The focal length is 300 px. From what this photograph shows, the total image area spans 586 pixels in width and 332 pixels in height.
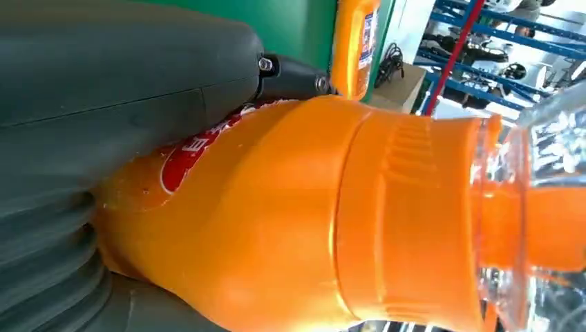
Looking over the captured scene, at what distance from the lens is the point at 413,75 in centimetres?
92.5

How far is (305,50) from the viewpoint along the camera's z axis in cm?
46.6
